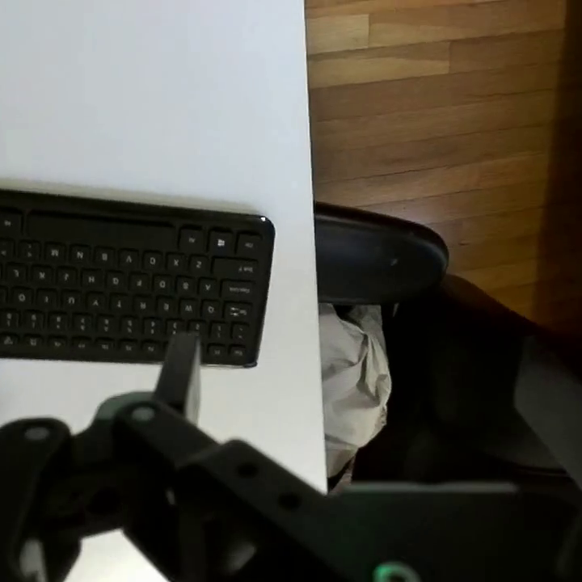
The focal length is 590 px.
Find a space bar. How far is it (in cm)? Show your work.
Position in the image: (54, 227)
Endpoints: (27, 224), (176, 239)
Apparent size = √((176 - 27)² + (239 - 224)²) = 150 px
Real size ≈ 11.4 cm
Distance = focal length × real size / apparent size = 590 × 11.4 / 150 = 44.8 cm
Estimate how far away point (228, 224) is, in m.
0.49
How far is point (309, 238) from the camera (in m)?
0.52
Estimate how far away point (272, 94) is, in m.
0.47
